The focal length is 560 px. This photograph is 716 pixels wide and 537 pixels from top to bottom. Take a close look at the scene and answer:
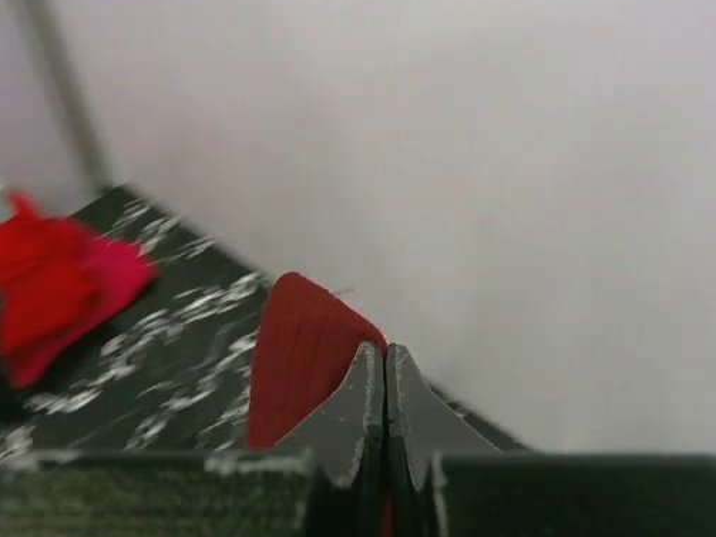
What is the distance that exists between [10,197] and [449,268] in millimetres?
575

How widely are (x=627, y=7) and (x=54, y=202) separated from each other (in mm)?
793

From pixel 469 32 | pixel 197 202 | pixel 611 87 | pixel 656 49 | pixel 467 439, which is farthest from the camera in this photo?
pixel 197 202

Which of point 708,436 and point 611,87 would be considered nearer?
point 611,87

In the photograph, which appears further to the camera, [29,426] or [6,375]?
[29,426]

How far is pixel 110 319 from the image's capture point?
69.4cm

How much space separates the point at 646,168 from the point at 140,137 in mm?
621

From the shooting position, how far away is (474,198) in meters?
0.455

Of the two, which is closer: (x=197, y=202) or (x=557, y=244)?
(x=557, y=244)

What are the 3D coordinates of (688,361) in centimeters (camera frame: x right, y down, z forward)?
(26.0, 7.3, 42.0)

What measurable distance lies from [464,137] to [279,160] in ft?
0.756

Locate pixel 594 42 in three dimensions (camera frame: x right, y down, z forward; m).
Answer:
(0.139, -0.133, 0.322)

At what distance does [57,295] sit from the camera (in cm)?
64.9

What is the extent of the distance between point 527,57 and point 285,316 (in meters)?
0.278

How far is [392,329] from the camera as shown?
661mm

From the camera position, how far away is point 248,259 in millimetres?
771

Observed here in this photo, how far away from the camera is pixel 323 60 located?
463 mm

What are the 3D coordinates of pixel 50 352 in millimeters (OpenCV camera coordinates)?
(-347, 95, 644)

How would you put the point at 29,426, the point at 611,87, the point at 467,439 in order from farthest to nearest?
the point at 29,426
the point at 611,87
the point at 467,439

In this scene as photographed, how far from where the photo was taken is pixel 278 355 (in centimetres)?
15.6

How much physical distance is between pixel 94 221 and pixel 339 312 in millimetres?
742

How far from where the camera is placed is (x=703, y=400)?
1.424 ft

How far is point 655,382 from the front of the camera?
0.455 metres
